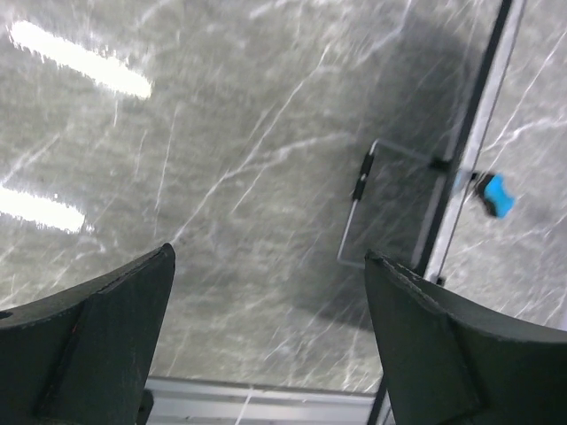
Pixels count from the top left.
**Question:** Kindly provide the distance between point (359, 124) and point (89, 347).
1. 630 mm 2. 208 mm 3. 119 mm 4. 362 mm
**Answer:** 4. 362 mm

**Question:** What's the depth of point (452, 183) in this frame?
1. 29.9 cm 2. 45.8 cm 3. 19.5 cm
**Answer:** 3. 19.5 cm

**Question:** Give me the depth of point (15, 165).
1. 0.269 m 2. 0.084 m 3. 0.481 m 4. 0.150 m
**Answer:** 1. 0.269 m

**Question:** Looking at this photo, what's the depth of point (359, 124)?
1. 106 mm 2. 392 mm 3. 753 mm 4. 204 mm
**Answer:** 2. 392 mm

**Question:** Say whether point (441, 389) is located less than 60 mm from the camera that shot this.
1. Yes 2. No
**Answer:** 2. No

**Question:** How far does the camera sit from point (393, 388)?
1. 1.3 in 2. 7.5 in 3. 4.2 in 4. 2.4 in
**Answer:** 3. 4.2 in

